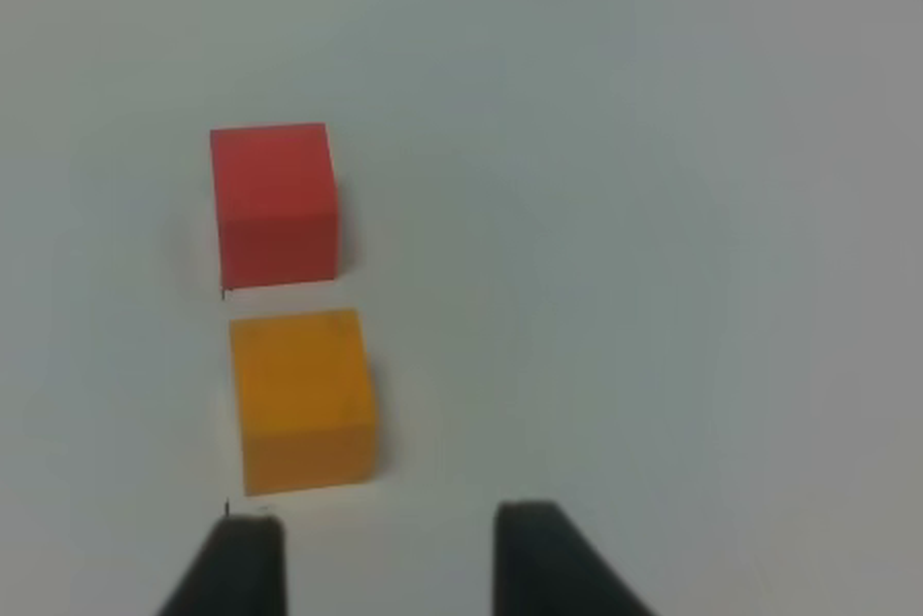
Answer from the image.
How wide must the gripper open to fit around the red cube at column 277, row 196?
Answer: 3.9 centimetres
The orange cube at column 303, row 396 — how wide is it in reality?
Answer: 4.0 centimetres
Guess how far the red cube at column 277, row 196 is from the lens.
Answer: 40.4 centimetres
